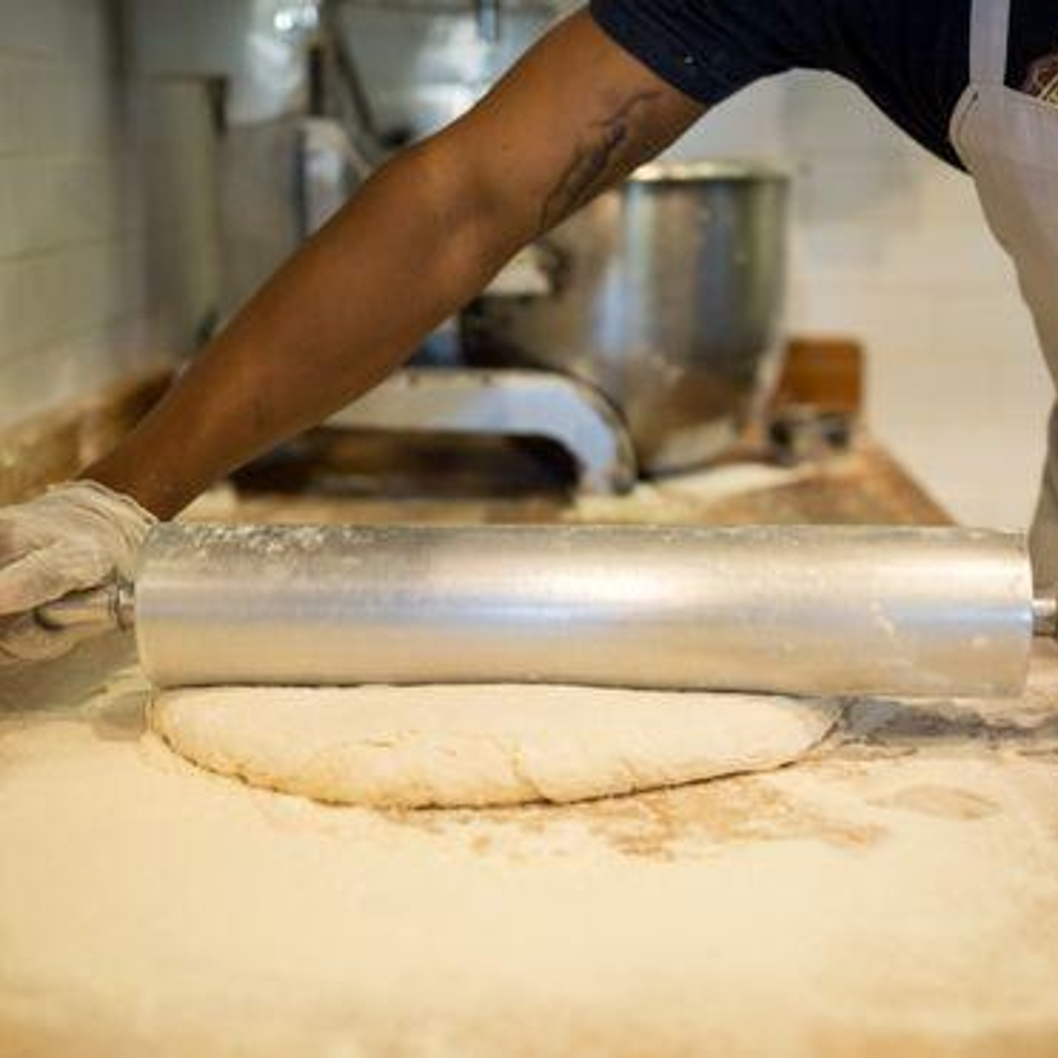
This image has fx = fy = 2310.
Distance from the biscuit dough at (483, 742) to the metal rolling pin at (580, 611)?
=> about 0.075m
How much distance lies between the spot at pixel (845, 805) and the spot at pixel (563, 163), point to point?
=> about 0.388m
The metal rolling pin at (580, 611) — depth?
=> about 0.993m
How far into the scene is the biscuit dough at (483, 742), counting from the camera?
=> about 0.959m
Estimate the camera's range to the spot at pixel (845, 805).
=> about 0.963m
